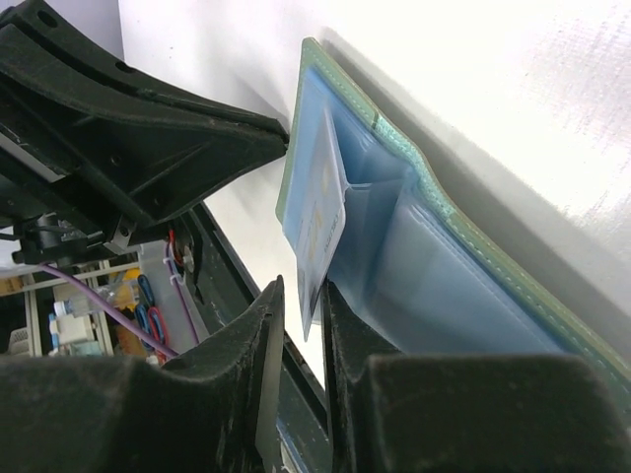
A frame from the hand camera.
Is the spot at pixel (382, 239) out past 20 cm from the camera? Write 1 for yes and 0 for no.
0
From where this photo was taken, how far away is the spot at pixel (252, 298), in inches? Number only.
12.5
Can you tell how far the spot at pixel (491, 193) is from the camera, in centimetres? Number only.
11.2
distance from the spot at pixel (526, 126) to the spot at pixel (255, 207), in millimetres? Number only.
186
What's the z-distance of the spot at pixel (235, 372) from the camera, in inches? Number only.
2.6
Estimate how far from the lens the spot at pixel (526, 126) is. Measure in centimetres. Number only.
10.0
